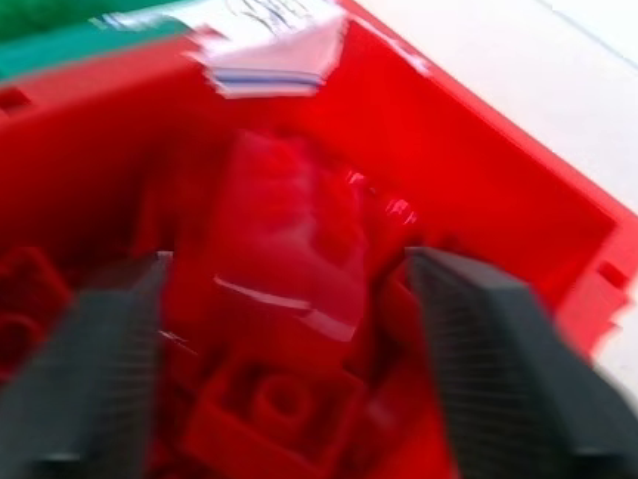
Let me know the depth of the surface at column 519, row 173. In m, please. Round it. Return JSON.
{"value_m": 0.16}
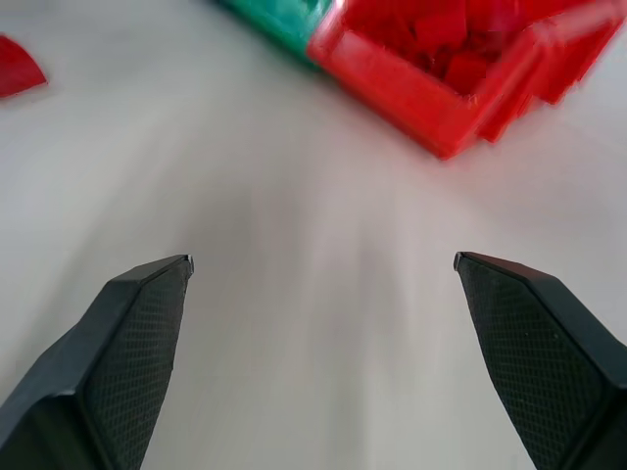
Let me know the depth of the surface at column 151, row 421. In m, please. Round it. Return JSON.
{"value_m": 0.07}
